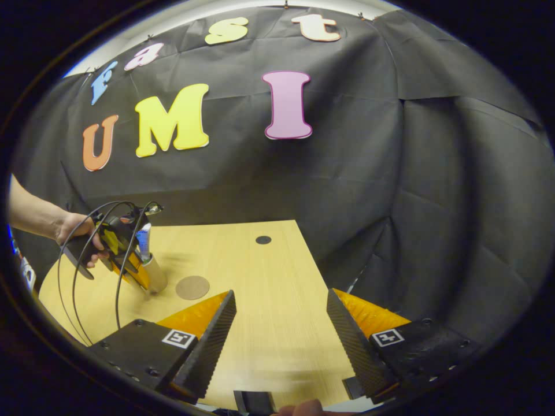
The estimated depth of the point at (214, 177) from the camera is 26.5 inches.
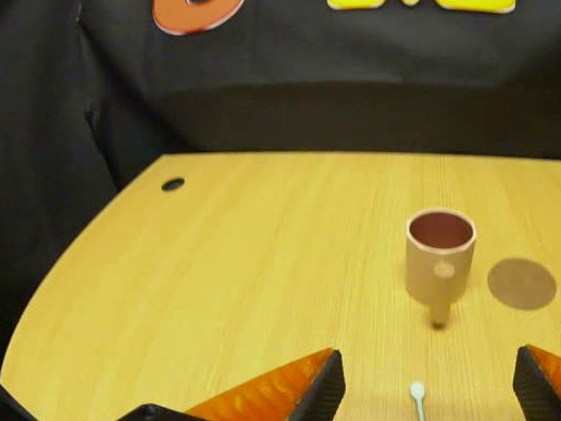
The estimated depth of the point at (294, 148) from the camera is 31.0 inches.
